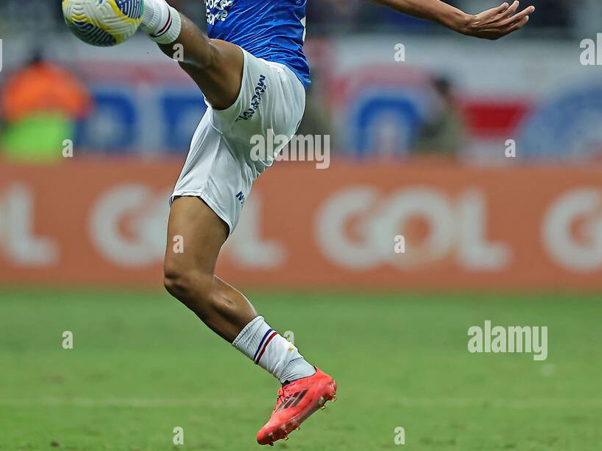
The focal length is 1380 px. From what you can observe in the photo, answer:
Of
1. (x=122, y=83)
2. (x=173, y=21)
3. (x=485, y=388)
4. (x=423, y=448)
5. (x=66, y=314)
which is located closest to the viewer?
(x=173, y=21)

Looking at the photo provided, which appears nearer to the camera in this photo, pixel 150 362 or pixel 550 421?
pixel 550 421

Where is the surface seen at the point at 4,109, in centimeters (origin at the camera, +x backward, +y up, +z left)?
(-1690, 143, 364)

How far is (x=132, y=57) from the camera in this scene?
16898 mm

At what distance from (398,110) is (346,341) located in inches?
202

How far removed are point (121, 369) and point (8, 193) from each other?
17.4ft

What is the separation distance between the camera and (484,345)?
12.6 meters

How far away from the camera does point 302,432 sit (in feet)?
28.6

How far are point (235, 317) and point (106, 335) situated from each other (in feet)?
19.0

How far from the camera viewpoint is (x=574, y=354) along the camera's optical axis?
12138mm

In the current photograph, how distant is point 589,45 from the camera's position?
55.8 ft

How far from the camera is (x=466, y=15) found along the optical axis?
23.4ft

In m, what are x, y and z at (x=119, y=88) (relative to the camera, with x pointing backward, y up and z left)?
(-16.91, 1.68, 2.22)

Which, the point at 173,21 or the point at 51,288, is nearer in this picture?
the point at 173,21

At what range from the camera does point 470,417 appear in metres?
9.15

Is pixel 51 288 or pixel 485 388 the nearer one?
pixel 485 388

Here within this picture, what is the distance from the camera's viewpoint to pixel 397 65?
17.1m

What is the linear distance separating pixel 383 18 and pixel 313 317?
17.0 ft

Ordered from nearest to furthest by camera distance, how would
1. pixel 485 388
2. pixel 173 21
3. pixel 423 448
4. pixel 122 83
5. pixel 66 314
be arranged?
pixel 173 21
pixel 423 448
pixel 485 388
pixel 66 314
pixel 122 83

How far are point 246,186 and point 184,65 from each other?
1.04 meters

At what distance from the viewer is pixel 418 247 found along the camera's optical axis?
52.6ft

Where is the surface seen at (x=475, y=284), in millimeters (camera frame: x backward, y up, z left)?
(-16139, -682, -2031)

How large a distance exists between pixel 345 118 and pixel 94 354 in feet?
20.3
